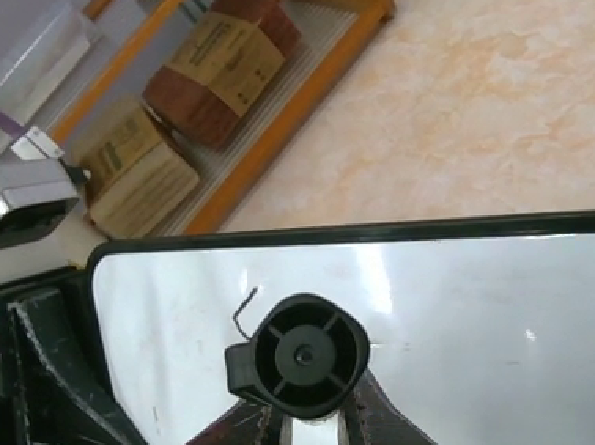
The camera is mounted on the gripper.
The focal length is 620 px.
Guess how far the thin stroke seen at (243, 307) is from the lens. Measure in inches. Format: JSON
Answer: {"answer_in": 9.7}
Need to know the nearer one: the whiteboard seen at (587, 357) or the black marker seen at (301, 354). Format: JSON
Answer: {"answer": "black marker"}
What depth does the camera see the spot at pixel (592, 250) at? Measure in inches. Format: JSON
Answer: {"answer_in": 6.4}
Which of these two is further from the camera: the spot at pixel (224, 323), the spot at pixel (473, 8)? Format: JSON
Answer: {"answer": "spot at pixel (473, 8)"}
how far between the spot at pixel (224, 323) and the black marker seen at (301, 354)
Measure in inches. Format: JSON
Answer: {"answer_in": 6.5}
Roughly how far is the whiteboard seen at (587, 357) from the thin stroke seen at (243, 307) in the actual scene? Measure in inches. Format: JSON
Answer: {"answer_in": 5.1}
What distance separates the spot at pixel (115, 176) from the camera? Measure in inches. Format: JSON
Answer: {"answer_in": 23.8}
